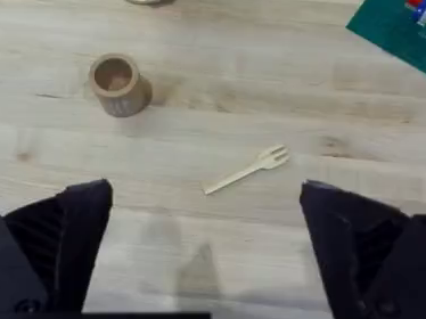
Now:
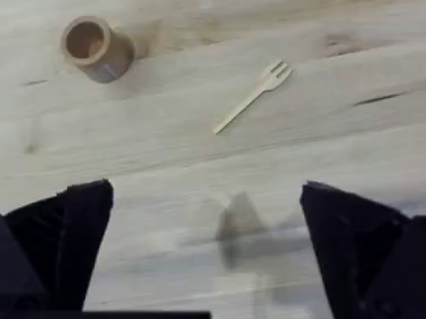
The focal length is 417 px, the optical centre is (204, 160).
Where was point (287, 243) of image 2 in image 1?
[245, 316]
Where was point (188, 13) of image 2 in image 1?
[210, 79]
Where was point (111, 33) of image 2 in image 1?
[138, 75]
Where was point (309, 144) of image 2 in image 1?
[288, 228]
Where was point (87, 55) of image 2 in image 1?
[108, 87]
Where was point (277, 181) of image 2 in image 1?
[251, 254]
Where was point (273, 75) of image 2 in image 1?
[272, 157]
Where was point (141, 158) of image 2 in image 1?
[130, 197]
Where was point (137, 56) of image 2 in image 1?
[153, 102]
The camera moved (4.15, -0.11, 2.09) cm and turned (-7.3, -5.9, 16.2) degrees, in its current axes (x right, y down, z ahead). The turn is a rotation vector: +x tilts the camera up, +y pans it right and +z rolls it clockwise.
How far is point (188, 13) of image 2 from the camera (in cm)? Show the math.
Same point in image 1: (210, 79)
Lens distortion: small
Corrected for the turn = (210, 79) rotated by (7.3, 5.9, -16.2) degrees = (222, 18)
Shift in x = 222 - 188 = 34 px
Pixels from centre = 222 - 204 = 18 px
Depth = (focal length · move right - pixels from centre · move ahead) / shift = (417 · 4.15 - 18 · 2.09) / 34 = (1730.55 - 37.62) / 34 = 1692.93 / 34 = 49.8 cm
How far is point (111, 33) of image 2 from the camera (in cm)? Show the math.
Same point in image 1: (138, 75)
Lens distortion: small
Corrected for the turn = (138, 75) rotated by (7.3, 5.9, -16.2) degrees = (151, 37)
Shift in x = 151 - 111 = 40 px
Pixels from centre = 151 - 204 = -53 px
Depth = (focal length · move right - pixels from centre · move ahead) / shift = (417 · 4.15 - (-53) · 2.09) / 40 = (1730.55 - (-110.77)) / 40 = 1841.32 / 40 = 46.0 cm
